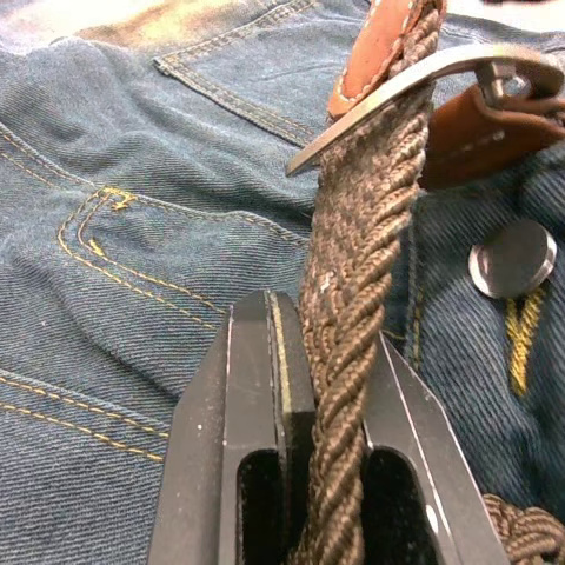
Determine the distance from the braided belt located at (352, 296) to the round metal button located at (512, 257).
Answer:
4.1 centimetres.
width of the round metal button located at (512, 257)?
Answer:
1.6 centimetres.
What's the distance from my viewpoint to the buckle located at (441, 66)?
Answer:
6.7 centimetres.
